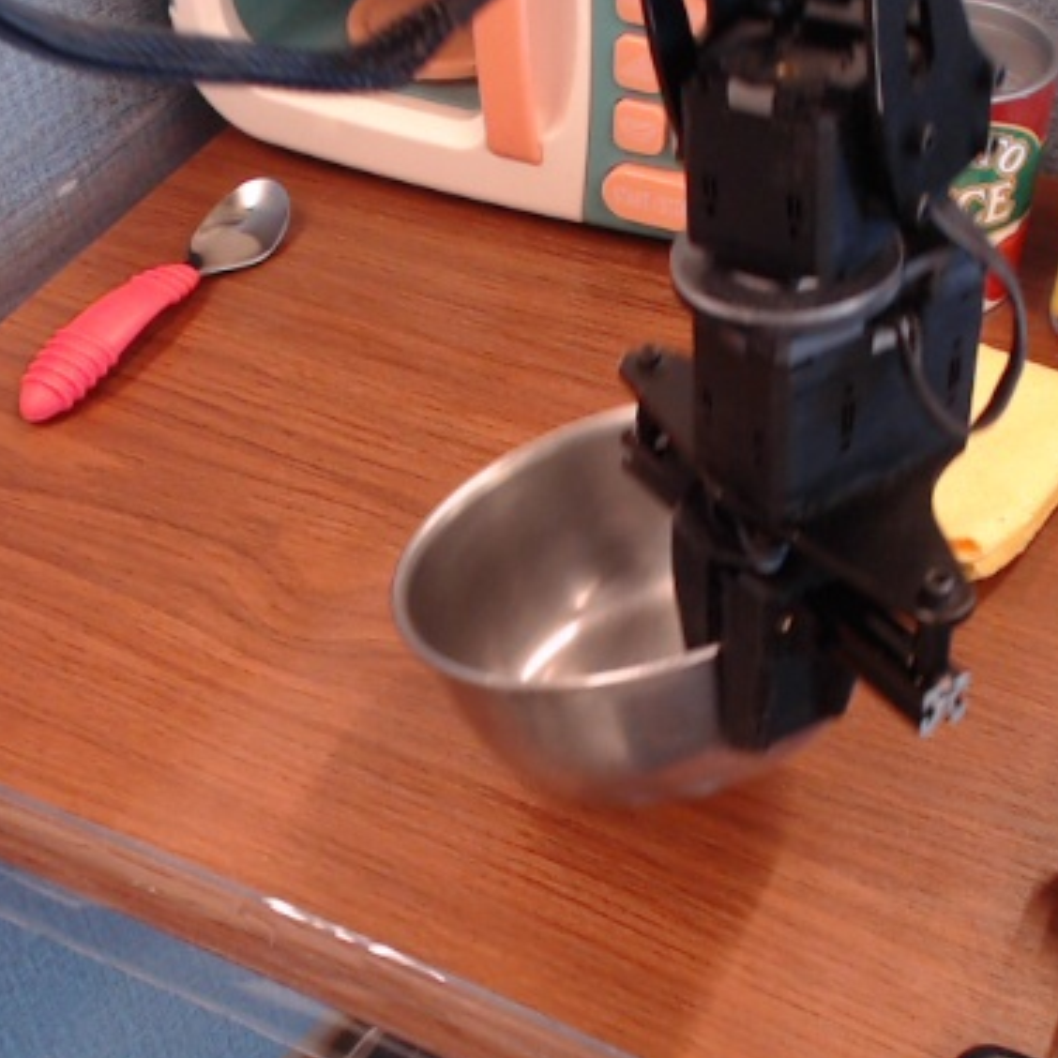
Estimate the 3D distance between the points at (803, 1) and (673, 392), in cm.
10.6
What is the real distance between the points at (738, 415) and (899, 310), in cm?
3.4
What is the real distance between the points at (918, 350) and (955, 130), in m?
0.04
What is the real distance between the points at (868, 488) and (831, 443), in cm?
1.5
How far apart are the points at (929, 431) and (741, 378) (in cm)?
4.1
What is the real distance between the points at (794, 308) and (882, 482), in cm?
5.0
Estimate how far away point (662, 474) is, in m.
0.36
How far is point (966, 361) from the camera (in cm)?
31.2
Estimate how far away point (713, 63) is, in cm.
27.4
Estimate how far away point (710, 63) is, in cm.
27.4
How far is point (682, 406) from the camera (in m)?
0.34
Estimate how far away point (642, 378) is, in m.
0.35
